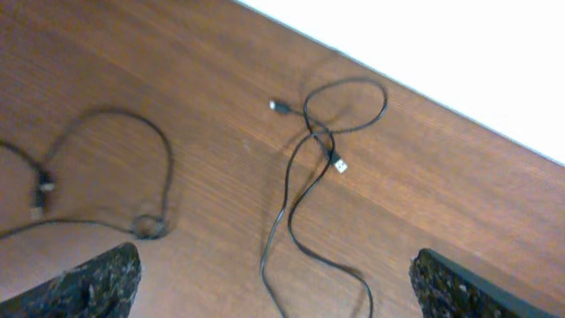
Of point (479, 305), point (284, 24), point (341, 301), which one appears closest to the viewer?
point (479, 305)

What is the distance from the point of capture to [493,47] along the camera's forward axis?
0.248 meters

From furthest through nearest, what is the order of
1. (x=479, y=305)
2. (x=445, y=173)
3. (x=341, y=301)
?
(x=445, y=173) > (x=341, y=301) > (x=479, y=305)

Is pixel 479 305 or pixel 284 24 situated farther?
pixel 284 24

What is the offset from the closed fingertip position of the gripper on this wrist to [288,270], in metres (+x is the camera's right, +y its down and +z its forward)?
(0.007, 0.089, 0.222)

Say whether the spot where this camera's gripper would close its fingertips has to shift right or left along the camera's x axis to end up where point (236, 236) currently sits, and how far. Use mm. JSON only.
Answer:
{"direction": "left", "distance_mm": 52}

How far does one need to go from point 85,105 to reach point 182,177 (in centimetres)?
14.9

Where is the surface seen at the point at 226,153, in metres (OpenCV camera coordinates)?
(-0.066, -0.007, 0.335)

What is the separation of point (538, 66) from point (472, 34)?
0.205 ft

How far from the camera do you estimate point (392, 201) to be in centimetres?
33.0

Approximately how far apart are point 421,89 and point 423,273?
310mm

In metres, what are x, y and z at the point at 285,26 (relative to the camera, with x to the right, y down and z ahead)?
(0.003, -0.168, 0.361)

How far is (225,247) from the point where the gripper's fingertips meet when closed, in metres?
0.242

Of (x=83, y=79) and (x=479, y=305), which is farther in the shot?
(x=83, y=79)

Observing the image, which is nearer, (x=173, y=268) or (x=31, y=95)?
(x=173, y=268)

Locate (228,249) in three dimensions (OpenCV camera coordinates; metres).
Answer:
(-0.061, 0.100, 0.320)

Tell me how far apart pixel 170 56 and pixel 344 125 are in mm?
229

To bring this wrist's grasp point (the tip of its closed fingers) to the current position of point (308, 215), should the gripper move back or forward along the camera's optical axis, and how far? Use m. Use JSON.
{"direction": "forward", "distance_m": 0.231}

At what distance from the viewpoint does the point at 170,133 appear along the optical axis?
338 millimetres

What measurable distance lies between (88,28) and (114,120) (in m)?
0.126

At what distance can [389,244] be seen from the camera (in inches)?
12.70

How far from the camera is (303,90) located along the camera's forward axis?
348 mm

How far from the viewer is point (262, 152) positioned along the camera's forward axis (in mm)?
336

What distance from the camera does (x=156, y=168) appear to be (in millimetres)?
332

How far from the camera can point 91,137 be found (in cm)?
33.6

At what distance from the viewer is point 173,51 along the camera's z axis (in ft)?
1.157

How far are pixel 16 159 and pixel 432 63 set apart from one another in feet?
1.578
